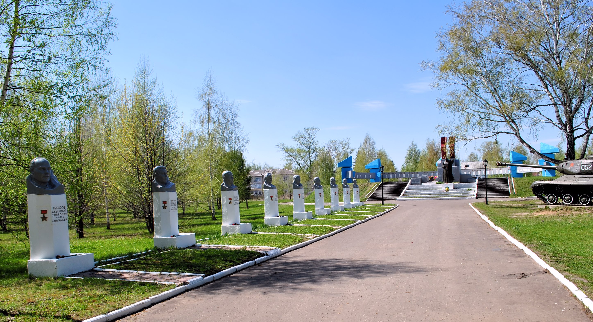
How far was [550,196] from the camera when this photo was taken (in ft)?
70.7

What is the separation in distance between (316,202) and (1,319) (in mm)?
18142

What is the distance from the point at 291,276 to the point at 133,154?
13532mm

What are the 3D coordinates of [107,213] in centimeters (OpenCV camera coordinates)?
(-1156, 319, 2397)

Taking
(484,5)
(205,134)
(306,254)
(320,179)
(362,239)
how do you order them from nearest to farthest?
1. (306,254)
2. (362,239)
3. (484,5)
4. (205,134)
5. (320,179)

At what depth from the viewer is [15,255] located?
1162cm

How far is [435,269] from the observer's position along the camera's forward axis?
305 inches

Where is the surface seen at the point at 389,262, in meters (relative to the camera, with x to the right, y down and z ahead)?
(2.05, 2.23, 8.60)

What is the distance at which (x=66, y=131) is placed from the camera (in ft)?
46.1

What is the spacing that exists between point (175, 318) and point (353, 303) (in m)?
2.46

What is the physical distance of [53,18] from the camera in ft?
37.2

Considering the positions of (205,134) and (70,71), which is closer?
(70,71)

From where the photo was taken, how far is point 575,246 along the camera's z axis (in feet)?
32.1

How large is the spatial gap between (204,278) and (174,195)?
465cm

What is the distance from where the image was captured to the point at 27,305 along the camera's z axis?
5.54 metres

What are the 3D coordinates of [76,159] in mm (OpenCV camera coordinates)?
(-7108, -56, 12664)

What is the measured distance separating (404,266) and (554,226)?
9.35 meters

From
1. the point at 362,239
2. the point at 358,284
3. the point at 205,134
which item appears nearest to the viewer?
the point at 358,284

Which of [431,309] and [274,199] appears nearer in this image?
[431,309]

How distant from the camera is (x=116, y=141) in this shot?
18547 millimetres

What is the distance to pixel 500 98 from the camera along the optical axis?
23.9 metres

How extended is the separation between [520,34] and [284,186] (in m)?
51.4

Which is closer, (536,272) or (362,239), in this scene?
(536,272)
